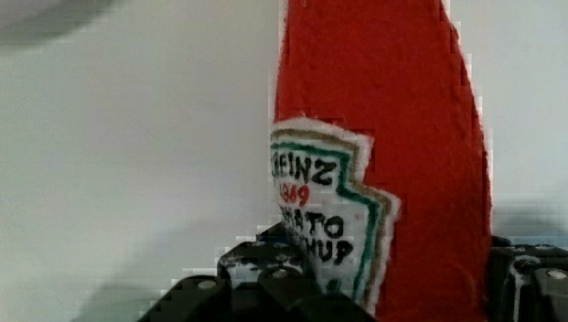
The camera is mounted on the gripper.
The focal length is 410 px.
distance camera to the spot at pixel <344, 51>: 12.4 cm
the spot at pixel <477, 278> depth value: 13.3 cm
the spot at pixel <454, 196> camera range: 12.9 cm
